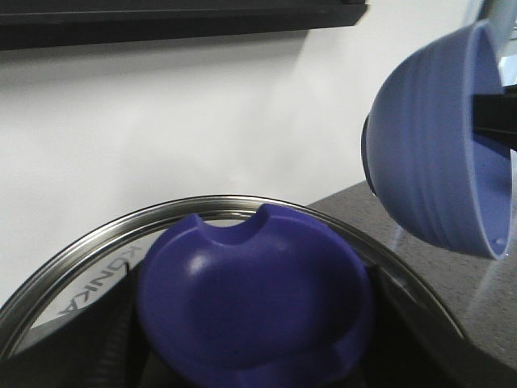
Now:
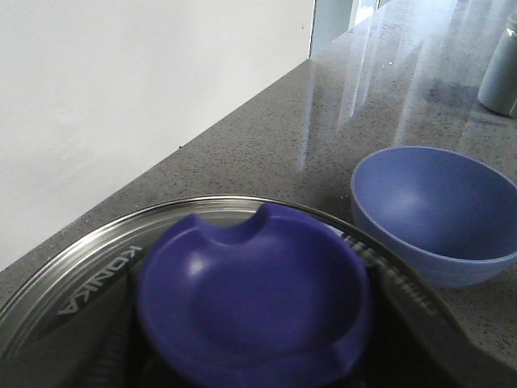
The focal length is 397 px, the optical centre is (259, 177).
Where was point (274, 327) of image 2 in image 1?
moved
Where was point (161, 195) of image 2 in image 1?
hidden
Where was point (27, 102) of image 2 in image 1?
[216, 165]
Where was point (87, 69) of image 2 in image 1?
[254, 149]
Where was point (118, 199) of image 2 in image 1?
hidden
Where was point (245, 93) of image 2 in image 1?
[354, 179]
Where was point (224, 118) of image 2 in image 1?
[334, 195]
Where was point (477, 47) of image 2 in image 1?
out of view
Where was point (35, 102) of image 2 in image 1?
[220, 165]
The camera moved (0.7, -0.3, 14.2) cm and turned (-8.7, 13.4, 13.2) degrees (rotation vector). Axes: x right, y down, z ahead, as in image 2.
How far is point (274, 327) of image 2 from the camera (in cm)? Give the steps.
Match in image 1: it moved, so can't triangulate
Estimated depth ≈ 10.2 cm
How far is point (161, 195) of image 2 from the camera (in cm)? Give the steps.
Match in image 1: hidden, so can't triangulate
Estimated depth ≈ 42.2 cm
